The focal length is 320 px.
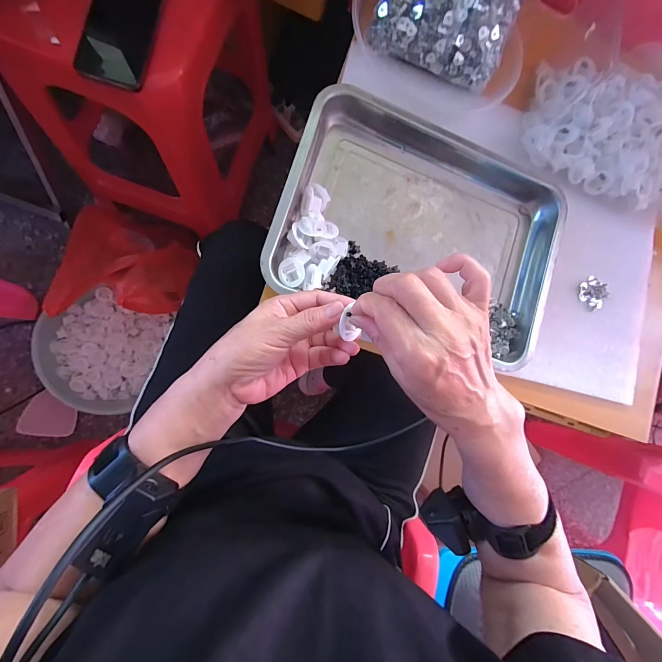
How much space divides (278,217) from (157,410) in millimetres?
235

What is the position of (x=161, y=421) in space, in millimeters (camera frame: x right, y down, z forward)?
(-132, 71, 250)

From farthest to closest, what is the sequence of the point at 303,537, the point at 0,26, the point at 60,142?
the point at 60,142
the point at 0,26
the point at 303,537

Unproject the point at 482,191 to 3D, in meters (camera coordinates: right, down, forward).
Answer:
(0.219, -0.201, 0.464)

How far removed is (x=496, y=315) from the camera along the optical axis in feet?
1.51

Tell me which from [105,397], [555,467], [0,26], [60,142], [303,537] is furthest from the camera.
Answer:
[555,467]

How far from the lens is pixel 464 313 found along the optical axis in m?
0.23

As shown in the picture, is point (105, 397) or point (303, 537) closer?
point (303, 537)

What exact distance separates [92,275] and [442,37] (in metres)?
0.84

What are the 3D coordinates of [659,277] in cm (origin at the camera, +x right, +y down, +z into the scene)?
(54.5, -8.8, 53.3)

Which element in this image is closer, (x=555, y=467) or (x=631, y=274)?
(x=631, y=274)

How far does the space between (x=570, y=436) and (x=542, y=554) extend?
26.49 inches

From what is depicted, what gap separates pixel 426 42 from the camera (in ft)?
1.38

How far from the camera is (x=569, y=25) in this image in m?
0.45

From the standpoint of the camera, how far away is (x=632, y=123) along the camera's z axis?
0.47m

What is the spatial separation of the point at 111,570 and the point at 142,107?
22.08 inches

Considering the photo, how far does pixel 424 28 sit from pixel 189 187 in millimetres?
474

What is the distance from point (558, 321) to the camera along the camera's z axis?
18.73 inches

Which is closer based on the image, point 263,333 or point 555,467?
point 263,333

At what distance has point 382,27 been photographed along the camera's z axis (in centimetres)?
42.1

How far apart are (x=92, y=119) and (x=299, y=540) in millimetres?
1095

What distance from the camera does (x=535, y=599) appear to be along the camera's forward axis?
0.28 meters

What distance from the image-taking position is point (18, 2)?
413 millimetres
